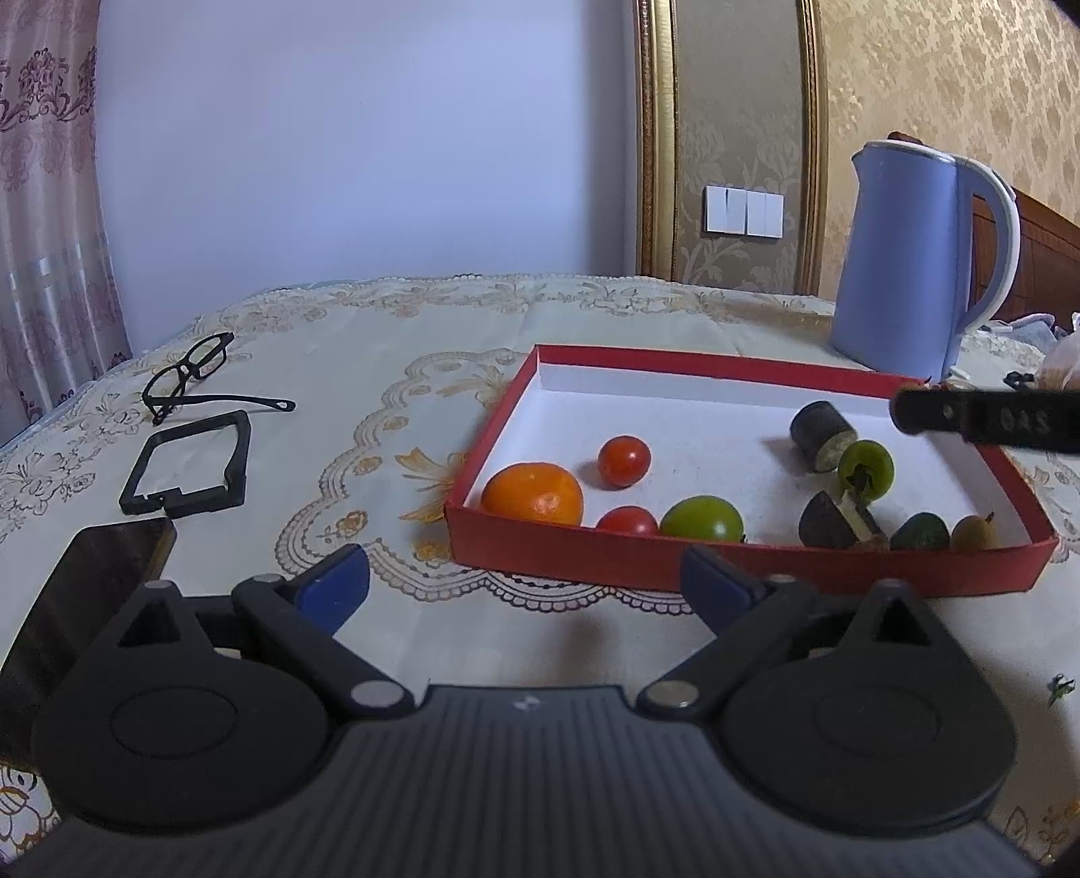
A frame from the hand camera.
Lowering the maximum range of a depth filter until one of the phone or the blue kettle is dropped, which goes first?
The blue kettle

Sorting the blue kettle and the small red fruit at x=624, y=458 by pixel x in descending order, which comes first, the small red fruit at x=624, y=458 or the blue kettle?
The blue kettle

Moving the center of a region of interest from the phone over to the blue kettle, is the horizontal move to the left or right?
Right

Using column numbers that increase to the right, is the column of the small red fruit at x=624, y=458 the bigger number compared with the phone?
Yes

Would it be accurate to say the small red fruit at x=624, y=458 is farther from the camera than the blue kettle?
No

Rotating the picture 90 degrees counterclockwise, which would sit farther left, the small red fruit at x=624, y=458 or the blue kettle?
The blue kettle

